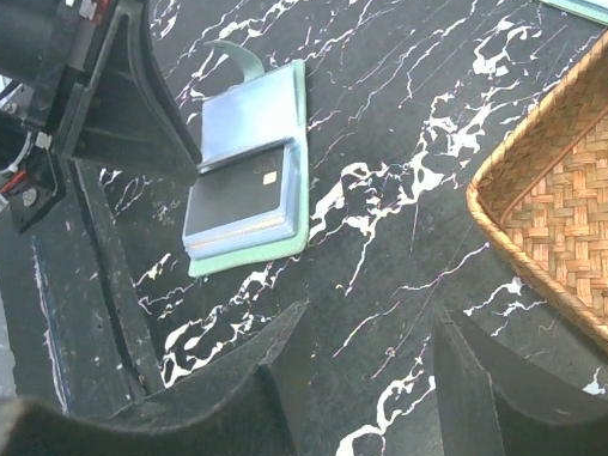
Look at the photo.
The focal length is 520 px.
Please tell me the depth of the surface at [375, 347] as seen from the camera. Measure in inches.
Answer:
Its depth is about 12.0 inches.
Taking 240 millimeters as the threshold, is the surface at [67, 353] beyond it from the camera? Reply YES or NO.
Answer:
YES
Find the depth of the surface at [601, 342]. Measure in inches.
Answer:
Estimated at 8.3 inches.
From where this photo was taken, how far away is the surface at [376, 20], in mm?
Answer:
386 millimeters from the camera.
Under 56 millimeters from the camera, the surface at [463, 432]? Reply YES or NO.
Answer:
NO
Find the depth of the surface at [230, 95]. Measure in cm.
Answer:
Depth: 43.9 centimeters.
